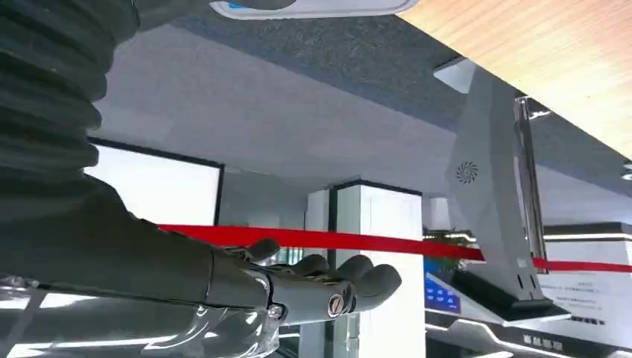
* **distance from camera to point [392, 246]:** 43.2 inches
